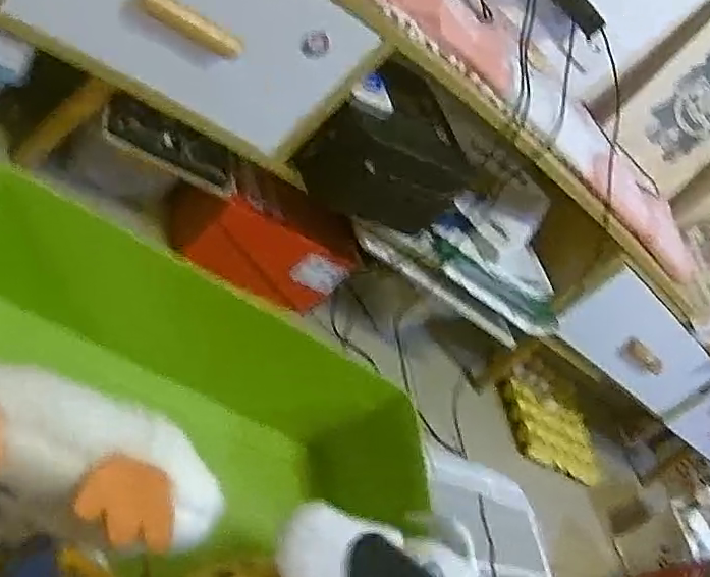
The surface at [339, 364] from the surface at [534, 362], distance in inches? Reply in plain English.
Roughly 48 inches in a straight line.
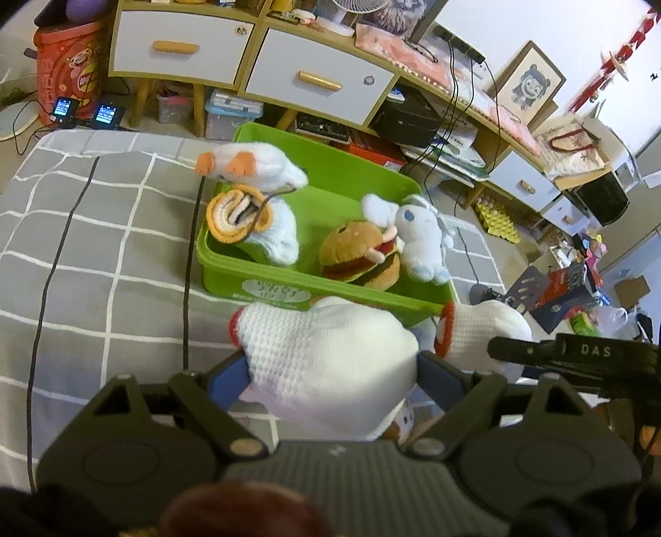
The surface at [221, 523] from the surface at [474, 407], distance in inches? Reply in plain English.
Roughly 3 inches in a straight line.
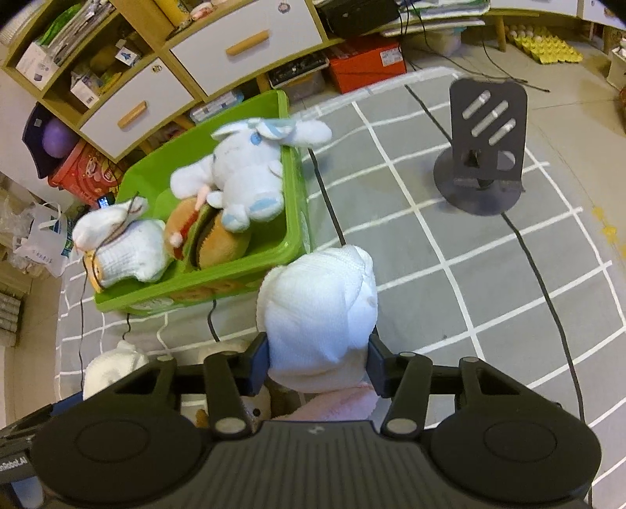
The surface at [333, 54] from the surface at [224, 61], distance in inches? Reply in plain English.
Roughly 13 inches in a straight line.
